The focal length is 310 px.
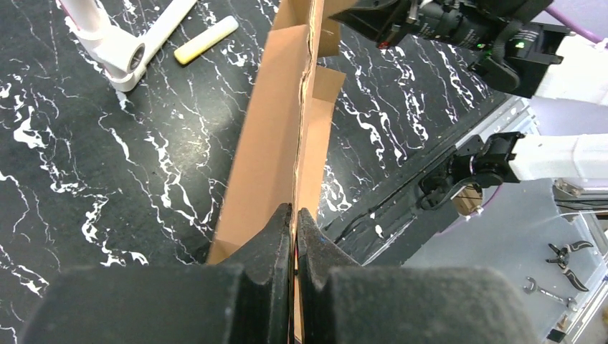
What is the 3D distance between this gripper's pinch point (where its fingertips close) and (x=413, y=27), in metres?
0.331

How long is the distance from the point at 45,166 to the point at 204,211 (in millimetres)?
218

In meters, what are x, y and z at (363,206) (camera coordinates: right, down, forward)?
(0.123, 0.060, 0.582)

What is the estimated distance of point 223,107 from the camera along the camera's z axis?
1.648 feet

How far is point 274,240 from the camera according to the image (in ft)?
0.319

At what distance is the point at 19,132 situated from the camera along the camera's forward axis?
1.334 feet

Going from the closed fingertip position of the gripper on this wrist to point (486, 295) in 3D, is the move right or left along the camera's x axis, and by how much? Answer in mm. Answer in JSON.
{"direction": "right", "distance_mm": 22}

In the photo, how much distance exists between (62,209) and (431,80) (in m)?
0.699

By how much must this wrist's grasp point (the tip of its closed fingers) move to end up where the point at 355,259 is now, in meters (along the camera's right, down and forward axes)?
(0.108, 0.136, 0.416)

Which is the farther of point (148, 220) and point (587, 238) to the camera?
point (587, 238)

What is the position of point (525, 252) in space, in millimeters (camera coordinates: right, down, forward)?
(531, 182, 717)

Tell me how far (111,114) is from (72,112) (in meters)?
0.048

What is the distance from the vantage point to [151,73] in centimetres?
46.9

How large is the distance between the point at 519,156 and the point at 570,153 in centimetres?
6.4

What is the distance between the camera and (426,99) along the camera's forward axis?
651mm

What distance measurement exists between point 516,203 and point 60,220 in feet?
2.914

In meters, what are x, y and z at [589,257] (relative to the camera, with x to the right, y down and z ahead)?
(0.750, 0.213, 0.791)

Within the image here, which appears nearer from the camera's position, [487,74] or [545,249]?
[487,74]

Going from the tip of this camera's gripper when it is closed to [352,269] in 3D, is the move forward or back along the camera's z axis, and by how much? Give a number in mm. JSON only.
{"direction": "back", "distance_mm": 116}

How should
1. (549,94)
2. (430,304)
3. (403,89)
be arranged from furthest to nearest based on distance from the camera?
(403,89), (549,94), (430,304)

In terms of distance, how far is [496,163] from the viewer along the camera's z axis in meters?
0.528

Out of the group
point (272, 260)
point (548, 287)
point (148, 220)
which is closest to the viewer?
point (272, 260)

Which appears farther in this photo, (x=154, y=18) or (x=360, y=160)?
(x=360, y=160)

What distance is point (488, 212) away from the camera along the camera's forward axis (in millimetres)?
686

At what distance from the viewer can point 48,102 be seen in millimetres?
420

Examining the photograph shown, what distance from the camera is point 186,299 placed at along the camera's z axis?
3.1 centimetres

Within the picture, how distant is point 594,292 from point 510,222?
1.108 ft
